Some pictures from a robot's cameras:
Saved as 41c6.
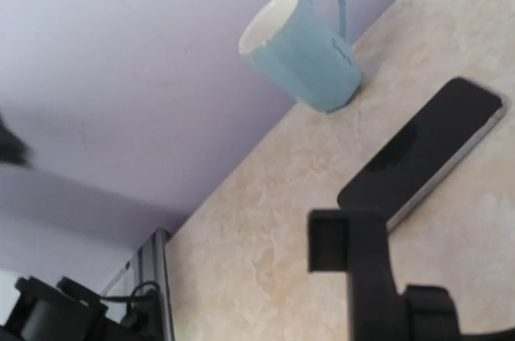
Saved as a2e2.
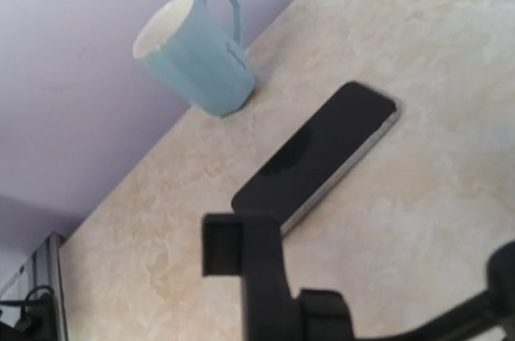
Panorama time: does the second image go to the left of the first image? No.
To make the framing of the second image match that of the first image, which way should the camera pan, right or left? Left.
